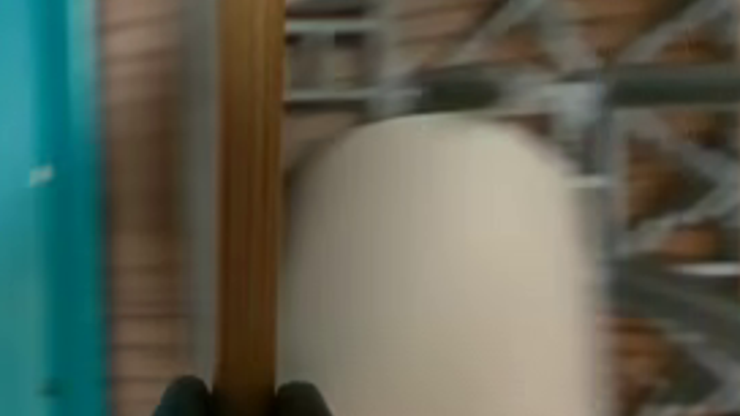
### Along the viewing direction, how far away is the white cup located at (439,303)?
Around 167 mm.

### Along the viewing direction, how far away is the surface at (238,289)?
Around 92 mm.

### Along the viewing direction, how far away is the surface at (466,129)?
Around 200 mm.

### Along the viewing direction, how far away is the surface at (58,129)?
Around 232 mm.

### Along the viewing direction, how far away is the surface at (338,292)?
Around 174 mm.

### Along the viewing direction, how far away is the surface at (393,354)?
Around 160 mm.

